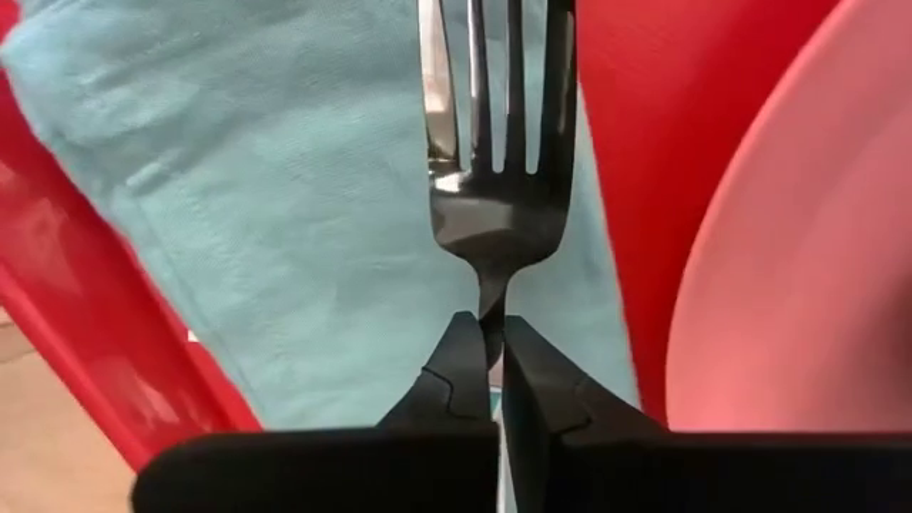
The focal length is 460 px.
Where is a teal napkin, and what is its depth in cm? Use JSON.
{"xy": [223, 111], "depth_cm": 11.0}
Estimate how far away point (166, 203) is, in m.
0.119
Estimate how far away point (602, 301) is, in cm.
13.4
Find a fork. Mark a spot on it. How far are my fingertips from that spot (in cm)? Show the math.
Where the fingertips would meet: pixel (502, 340), depth ≈ 11.0 cm
Fork: pixel (499, 207), depth ≈ 10.2 cm
Ahead = object depth - fingertip depth = 10.2 - 11.0 = -0.8 cm
Right of the fingertips ≈ -0.1 cm
Down from the fingertips ≈ -3.1 cm
Distance = √(ahead² + right² + down²) = √((-0.8)² + (-0.1)² + (-3.1)²) = 3.2 cm
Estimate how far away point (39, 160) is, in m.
0.117
